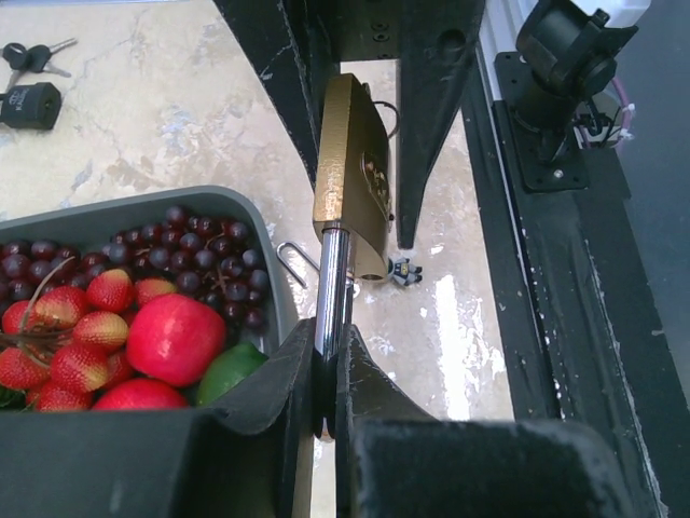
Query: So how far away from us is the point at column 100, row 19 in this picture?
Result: 22 in
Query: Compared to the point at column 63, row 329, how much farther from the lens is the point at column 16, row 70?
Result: 7 in
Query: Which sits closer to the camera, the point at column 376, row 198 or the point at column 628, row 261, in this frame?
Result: the point at column 376, row 198
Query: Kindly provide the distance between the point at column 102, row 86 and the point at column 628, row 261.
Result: 25 in
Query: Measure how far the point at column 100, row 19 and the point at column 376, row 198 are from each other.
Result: 25 in
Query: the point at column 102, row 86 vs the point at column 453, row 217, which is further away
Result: the point at column 102, row 86
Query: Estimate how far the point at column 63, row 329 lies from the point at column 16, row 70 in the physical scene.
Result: 15 in
